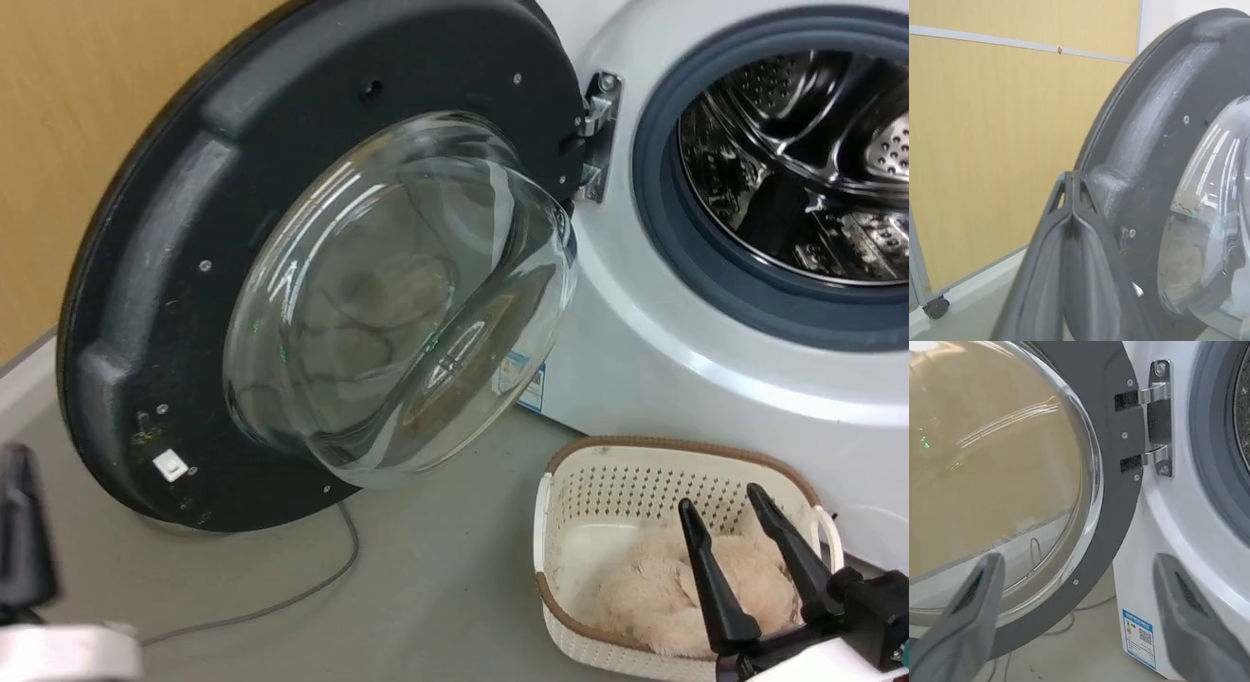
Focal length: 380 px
<question>For this image, determine the depth of pixel 974,441. Round it. Answer in a sentence.</question>
<answer>It's about 36 cm away.</answer>
<question>Can you tell how far pixel 1106,623 is from the camera? Round it. Answer in a sentence.</question>
<answer>It's roughly 86 cm from the lens.</answer>
<question>What distance is pixel 1154,654 from the camera at? Round it. Answer in a sentence.</question>
<answer>The depth is 64 cm.</answer>
<question>How much distance separates the camera from pixel 1200,490? Round it. Tell me briefly.</question>
<answer>48 cm, roughly.</answer>
<question>Check whether the distance from the camera to pixel 1128,429 exceeds 76 cm. Answer yes or no.</question>
<answer>no</answer>
